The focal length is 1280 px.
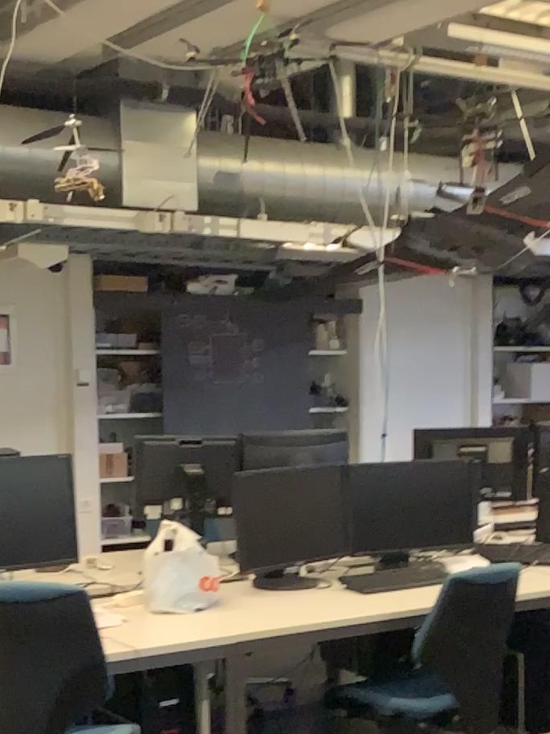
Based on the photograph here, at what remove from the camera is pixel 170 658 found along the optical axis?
369 centimetres

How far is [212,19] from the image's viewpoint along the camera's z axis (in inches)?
200

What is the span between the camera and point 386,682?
4171 mm

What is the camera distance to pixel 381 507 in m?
4.87

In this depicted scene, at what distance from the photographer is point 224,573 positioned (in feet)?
14.3
